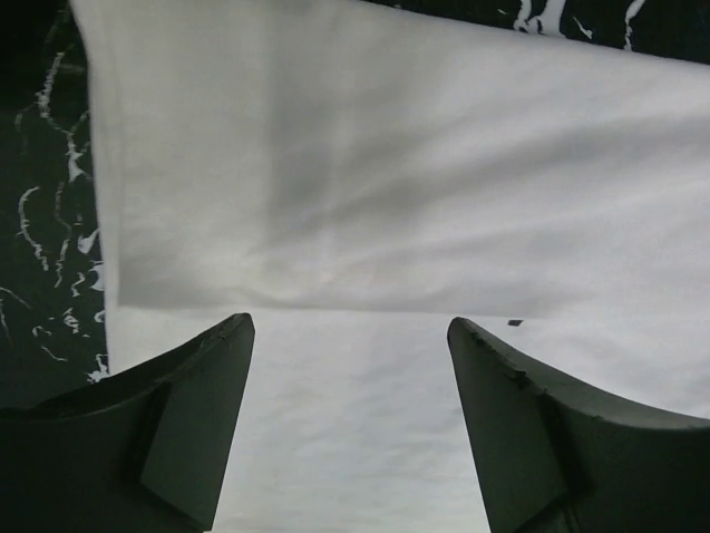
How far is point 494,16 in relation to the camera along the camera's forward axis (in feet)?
0.570

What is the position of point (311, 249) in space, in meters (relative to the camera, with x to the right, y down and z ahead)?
(-0.021, -0.008, 0.209)

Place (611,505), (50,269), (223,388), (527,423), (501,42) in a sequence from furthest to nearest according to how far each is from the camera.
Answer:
1. (50,269)
2. (501,42)
3. (223,388)
4. (527,423)
5. (611,505)

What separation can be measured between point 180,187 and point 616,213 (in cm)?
20.6

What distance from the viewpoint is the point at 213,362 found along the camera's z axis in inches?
4.29

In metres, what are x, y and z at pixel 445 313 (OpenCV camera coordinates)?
(0.047, 0.025, 0.229)

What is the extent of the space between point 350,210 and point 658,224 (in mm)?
154

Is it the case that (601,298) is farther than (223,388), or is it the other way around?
(601,298)

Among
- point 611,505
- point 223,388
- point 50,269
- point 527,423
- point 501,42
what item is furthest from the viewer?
point 50,269

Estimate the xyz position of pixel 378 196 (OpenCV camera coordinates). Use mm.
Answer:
(11, -32, 201)

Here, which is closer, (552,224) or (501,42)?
(501,42)

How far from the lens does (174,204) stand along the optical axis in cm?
19.6

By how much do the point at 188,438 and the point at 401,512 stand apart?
0.808ft

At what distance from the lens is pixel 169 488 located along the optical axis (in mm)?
85

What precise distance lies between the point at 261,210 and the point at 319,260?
3.6 centimetres

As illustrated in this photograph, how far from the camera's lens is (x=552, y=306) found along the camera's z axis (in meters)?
0.230

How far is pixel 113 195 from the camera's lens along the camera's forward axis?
192mm

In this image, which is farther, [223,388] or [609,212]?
[609,212]

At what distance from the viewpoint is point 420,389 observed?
9.80 inches

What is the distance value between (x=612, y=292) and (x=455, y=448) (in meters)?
0.132

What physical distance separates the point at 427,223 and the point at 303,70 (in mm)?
86

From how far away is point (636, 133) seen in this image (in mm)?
195

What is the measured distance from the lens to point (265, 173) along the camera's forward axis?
0.633ft
